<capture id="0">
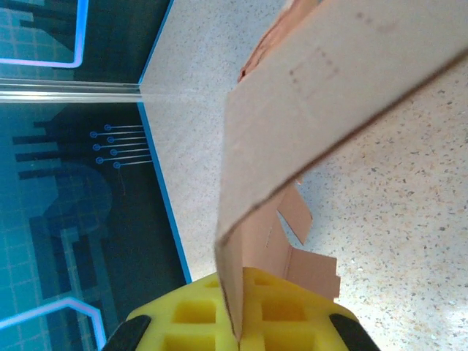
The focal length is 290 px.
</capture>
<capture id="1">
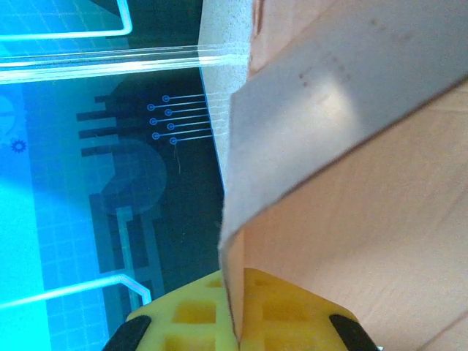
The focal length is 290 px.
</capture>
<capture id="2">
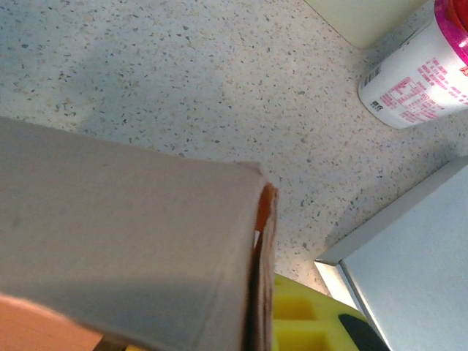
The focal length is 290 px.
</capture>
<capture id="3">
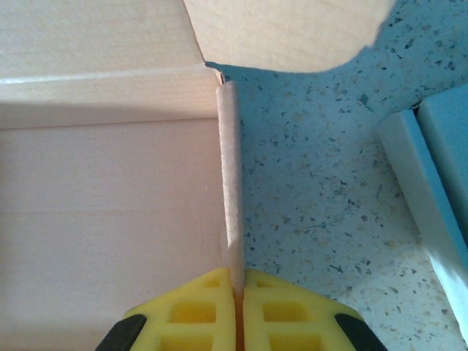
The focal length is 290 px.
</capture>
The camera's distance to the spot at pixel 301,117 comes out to 11.8 centimeters.
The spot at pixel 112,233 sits 12.2 centimeters from the camera.
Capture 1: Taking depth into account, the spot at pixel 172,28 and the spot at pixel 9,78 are 38.3 centimeters apart.
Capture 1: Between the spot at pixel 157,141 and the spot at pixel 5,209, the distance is 35.1 centimeters.
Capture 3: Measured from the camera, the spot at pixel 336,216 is 11.4 centimeters away.
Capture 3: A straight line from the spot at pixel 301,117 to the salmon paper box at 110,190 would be 8.6 centimeters long.
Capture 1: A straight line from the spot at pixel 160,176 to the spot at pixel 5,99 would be 38.6 centimeters long.
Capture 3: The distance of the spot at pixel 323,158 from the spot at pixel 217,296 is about 7.0 centimeters.
